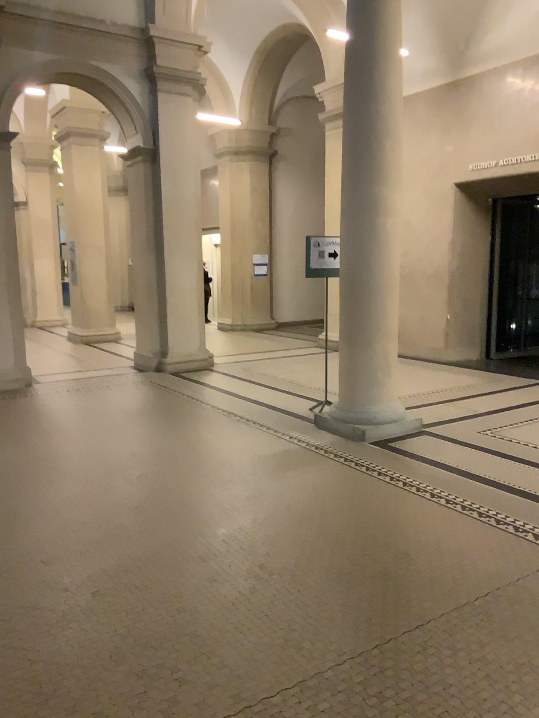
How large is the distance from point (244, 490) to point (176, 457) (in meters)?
0.86

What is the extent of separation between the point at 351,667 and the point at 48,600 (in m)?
1.40

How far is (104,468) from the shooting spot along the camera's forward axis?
14.4ft

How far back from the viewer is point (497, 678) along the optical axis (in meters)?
2.21

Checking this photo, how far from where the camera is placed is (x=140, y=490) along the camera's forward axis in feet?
13.1

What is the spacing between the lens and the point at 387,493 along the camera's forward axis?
12.9 ft

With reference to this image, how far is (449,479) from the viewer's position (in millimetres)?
4184

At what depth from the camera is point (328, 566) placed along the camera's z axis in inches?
118

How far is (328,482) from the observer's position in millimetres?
4160

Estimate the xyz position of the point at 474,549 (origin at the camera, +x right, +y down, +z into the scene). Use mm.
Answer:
(1092, 1054, 3162)

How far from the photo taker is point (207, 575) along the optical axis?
2.93 m

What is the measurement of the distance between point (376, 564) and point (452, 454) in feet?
6.29

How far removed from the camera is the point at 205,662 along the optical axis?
231 cm

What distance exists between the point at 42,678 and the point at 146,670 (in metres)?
0.38

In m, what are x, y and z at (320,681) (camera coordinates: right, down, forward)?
(0.19, 1.22, 2.19)

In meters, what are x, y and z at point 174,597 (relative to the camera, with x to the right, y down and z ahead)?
(-0.43, 1.13, 2.73)
